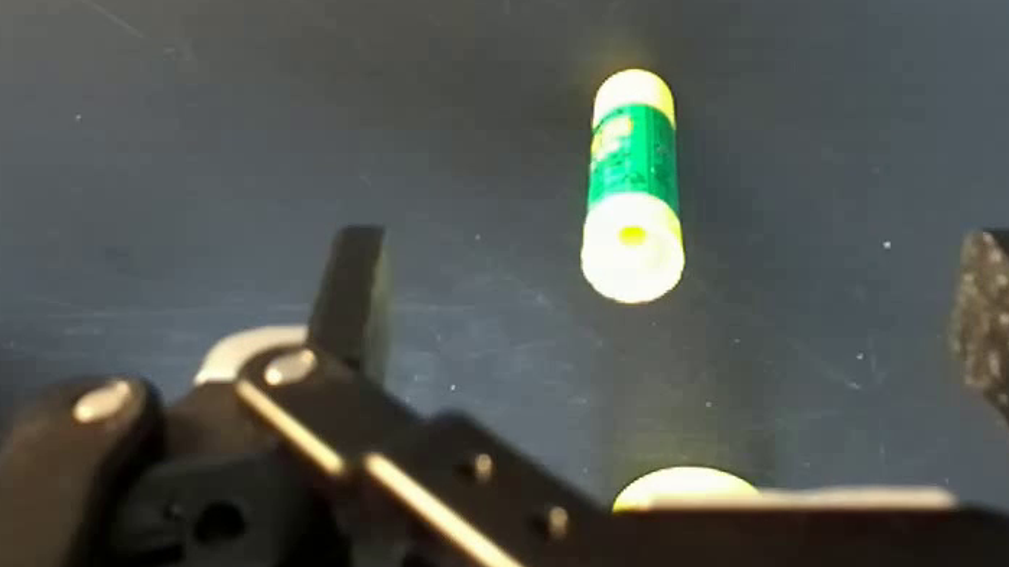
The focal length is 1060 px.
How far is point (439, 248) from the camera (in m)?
0.471
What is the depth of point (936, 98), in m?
0.407
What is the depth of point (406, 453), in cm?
9.3
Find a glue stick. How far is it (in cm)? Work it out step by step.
Location: (631, 258)
Opposite edges: (589, 186), (676, 186)
Size in pixels = 676 - 589 = 87 px
Actual size ≈ 2.8 cm
Depth = focal length * actual size / size in pixels = 1060 * 2.8 / 87 = 34.1 cm
